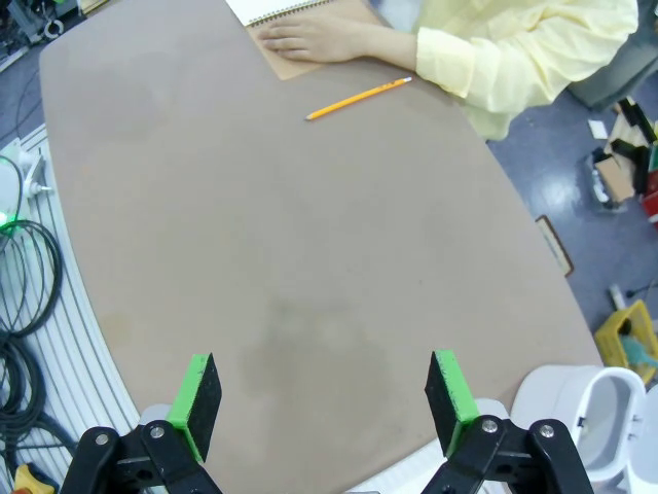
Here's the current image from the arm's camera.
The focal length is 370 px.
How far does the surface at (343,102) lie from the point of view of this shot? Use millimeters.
About 497 mm.

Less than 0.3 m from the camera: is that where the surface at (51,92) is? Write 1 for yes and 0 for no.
0

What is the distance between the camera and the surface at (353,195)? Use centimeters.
About 47.5 cm from the camera.

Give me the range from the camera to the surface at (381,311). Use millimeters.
That's 448 mm.

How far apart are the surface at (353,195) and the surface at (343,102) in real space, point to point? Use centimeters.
~14.0 cm

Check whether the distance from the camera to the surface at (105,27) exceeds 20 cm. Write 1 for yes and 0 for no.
1

